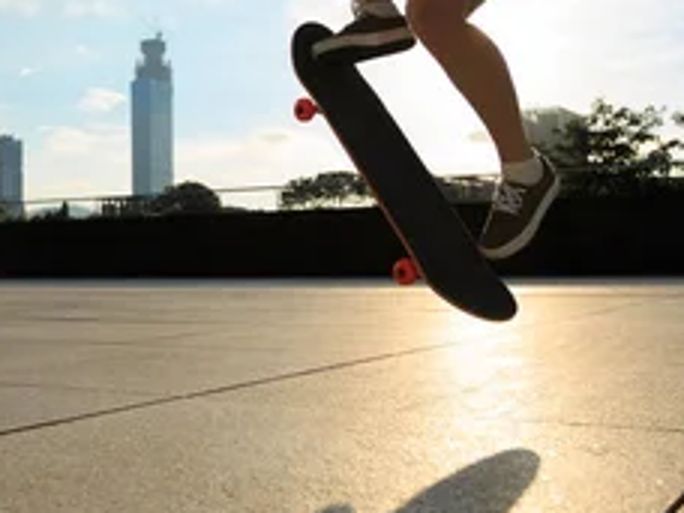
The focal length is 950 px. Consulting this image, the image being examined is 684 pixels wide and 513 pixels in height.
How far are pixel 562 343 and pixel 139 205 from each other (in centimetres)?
1558

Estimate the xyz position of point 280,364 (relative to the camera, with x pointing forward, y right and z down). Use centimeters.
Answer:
(412, -28, 48)

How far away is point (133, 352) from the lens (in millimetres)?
4663

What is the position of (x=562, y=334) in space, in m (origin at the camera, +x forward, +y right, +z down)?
(5.44, 1.22, 0.45)

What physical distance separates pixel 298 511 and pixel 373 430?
2.78ft

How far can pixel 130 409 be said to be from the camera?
9.48 feet

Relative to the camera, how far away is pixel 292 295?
10.7m

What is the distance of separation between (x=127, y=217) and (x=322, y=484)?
57.6 feet

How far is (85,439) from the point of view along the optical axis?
2.41m

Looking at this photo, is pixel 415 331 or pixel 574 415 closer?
pixel 574 415

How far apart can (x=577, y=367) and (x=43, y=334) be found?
3.36 meters

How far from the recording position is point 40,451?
7.41 feet

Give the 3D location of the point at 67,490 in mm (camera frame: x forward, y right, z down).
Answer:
(1878, -567, 482)

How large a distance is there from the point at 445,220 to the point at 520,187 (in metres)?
0.33

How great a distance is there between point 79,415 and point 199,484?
974 millimetres

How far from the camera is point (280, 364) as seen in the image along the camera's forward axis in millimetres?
4119

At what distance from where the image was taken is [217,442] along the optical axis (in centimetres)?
238

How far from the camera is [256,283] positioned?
567 inches

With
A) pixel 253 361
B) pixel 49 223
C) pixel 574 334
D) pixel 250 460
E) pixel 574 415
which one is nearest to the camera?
pixel 250 460

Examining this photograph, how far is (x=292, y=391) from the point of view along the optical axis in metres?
3.30

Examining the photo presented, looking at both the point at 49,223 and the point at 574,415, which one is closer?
the point at 574,415

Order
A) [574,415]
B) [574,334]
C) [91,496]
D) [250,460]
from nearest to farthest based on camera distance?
[91,496] < [250,460] < [574,415] < [574,334]

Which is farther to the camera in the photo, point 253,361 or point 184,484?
point 253,361
